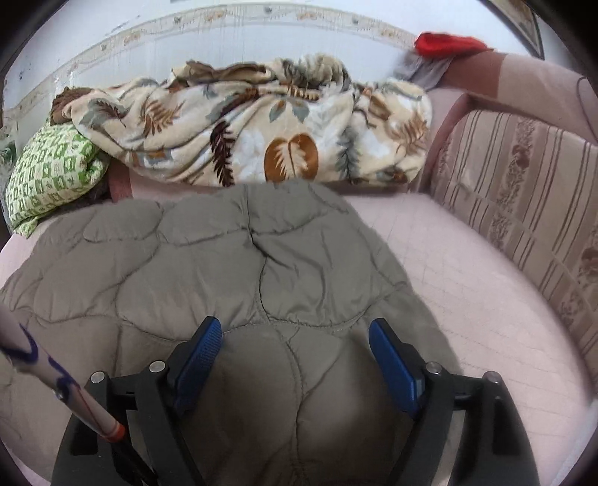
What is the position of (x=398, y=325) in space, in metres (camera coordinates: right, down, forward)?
(0.063, 0.042, 0.125)

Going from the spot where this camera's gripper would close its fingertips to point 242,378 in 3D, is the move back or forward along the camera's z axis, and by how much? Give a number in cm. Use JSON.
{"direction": "back", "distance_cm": 3.5}

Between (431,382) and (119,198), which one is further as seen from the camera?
(119,198)

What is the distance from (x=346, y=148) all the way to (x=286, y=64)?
1.066ft

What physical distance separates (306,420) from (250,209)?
180 millimetres

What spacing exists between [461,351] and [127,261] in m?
0.328

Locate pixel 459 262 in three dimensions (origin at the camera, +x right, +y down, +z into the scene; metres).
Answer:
(0.282, 0.009, 0.321)

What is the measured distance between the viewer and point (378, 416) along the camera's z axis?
82mm

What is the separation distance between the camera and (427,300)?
9.95 inches

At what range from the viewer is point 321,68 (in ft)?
1.549

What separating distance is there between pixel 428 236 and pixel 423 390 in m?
0.387

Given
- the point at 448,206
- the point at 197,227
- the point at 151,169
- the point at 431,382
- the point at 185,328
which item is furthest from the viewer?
the point at 448,206

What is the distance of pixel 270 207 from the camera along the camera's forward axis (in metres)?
0.213

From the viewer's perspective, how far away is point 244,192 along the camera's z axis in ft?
0.756

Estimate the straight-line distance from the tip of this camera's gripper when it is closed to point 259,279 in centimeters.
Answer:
3.8

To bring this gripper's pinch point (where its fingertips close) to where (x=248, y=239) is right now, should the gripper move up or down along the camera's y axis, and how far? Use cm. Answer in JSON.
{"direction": "up", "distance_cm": 5.0}

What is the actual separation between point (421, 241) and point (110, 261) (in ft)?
1.414

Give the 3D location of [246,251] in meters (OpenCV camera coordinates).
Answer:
(-0.036, -0.004, 0.165)

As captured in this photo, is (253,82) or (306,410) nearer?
(306,410)

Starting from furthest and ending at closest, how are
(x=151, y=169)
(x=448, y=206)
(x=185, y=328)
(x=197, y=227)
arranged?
(x=448, y=206)
(x=151, y=169)
(x=197, y=227)
(x=185, y=328)

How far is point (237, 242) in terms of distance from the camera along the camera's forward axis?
171 mm

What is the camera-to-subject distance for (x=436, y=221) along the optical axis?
439mm

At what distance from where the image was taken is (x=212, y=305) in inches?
4.90

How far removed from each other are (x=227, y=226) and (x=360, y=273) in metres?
0.114

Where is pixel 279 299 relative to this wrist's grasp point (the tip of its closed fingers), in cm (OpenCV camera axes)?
(-1.2, -1.1, 1.0)

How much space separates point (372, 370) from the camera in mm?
104

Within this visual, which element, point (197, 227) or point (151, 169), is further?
point (151, 169)
